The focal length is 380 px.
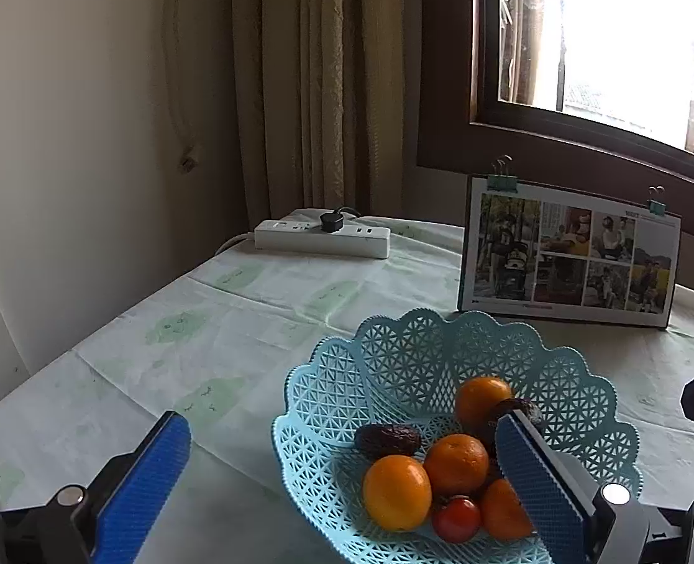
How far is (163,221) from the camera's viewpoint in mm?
718

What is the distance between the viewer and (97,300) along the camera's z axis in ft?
2.009

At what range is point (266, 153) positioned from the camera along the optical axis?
0.806 meters

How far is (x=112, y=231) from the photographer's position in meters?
0.616

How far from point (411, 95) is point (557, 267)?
583 mm

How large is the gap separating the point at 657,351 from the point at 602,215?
0.167m

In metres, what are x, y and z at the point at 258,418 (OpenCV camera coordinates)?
(-0.064, 0.098, 0.259)

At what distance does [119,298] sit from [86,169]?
0.262m

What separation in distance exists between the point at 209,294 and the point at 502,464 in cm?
37.8

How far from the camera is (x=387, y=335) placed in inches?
10.99

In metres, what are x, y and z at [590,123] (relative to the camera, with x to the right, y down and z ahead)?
(0.570, -0.383, 0.710)

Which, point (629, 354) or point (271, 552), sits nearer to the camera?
point (271, 552)

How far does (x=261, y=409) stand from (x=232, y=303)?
16.3cm

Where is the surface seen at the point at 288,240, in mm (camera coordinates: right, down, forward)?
(-80, -58, 519)

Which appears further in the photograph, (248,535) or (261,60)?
(261,60)

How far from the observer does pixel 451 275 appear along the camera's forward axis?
1.530 ft

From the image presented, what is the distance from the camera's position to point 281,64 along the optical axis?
0.706 m

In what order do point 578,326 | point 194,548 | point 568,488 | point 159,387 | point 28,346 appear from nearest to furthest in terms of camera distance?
point 568,488
point 194,548
point 159,387
point 578,326
point 28,346

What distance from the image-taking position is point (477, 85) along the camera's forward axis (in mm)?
766

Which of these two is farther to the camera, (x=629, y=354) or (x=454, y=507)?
(x=629, y=354)

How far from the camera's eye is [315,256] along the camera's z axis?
507 millimetres

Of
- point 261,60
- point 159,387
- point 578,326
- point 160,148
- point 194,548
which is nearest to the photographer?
point 194,548

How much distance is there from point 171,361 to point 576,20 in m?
1.150
